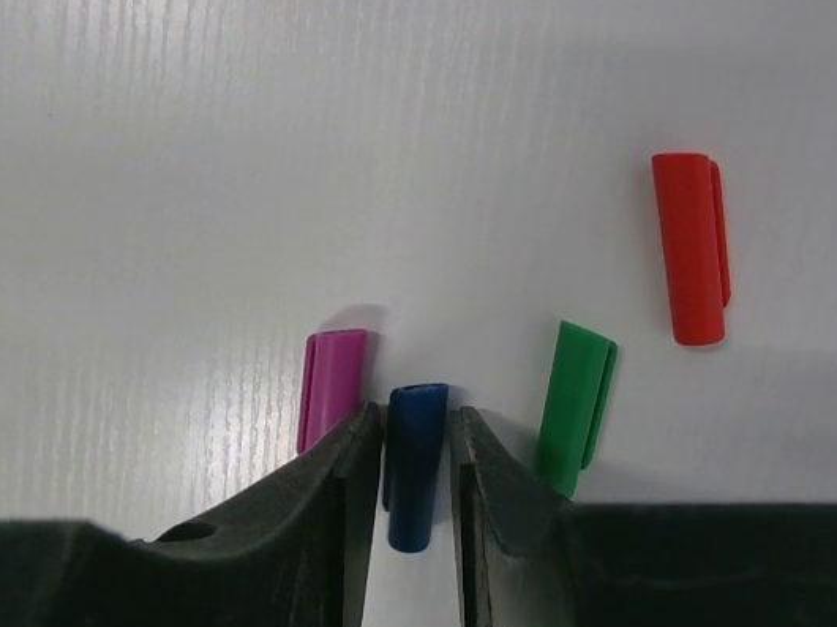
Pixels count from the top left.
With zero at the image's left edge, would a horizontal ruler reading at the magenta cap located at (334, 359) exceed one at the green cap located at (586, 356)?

No

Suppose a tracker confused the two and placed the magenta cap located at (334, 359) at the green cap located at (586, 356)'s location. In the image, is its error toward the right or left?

Right

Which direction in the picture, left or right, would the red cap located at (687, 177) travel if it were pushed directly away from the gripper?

Right

